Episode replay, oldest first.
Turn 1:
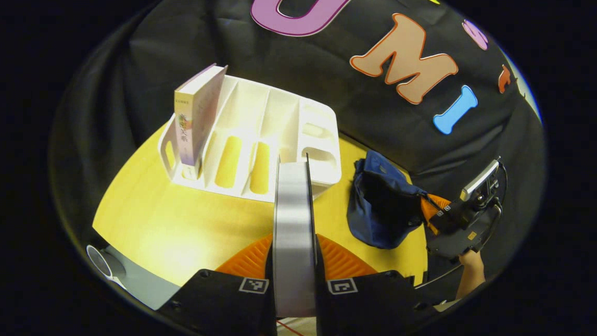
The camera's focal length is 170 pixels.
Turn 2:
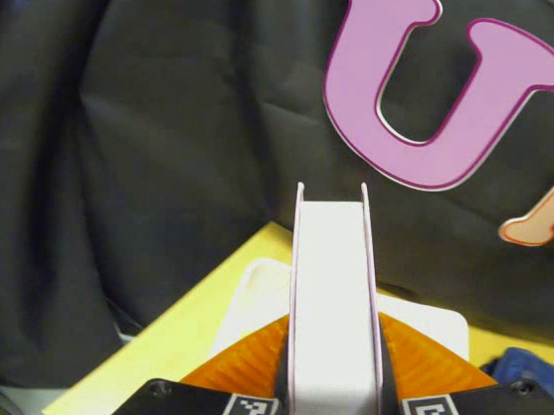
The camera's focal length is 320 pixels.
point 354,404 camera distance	85 mm
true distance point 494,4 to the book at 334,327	428 mm
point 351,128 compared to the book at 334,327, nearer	the book at 334,327
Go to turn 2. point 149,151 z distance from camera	517 mm
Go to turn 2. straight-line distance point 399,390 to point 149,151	537 mm
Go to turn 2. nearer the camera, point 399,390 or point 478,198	point 399,390
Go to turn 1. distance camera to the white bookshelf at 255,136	454 mm
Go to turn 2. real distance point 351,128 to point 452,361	410 mm
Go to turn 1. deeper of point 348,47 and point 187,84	point 348,47
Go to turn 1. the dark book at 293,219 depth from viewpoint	130 mm
